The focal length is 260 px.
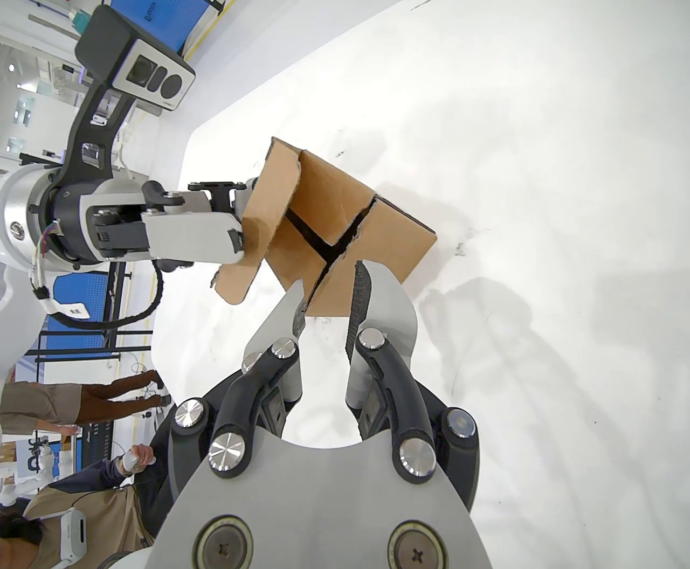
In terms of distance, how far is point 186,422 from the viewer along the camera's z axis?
2.81 inches

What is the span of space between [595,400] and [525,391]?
3.2cm

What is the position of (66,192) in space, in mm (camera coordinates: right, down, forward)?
(-162, -56, 157)

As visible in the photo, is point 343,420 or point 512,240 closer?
point 512,240

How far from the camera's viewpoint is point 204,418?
0.07 metres

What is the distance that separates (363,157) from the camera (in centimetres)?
23.9

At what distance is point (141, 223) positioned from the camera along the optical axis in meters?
0.12

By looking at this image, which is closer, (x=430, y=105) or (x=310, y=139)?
(x=430, y=105)

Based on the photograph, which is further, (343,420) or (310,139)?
(310,139)

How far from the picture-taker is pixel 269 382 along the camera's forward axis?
7.6 cm

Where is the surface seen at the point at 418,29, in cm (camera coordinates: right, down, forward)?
(8.3, -21.9, 20.7)

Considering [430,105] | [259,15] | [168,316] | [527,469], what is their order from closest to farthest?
[527,469]
[430,105]
[168,316]
[259,15]

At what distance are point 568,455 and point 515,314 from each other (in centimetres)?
7.5

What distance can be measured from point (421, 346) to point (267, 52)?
2140mm

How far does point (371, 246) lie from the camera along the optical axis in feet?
0.50

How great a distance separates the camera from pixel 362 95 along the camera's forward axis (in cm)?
24.8

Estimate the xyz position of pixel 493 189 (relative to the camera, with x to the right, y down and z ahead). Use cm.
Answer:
(10.8, -5.8, 15.8)

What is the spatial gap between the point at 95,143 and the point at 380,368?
0.24 metres

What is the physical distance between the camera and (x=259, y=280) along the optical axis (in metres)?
0.35

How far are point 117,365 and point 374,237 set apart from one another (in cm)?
416.7

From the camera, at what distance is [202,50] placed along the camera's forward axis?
2597mm

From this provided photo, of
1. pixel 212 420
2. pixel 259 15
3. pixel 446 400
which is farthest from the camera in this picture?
pixel 259 15

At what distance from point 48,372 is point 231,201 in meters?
4.21
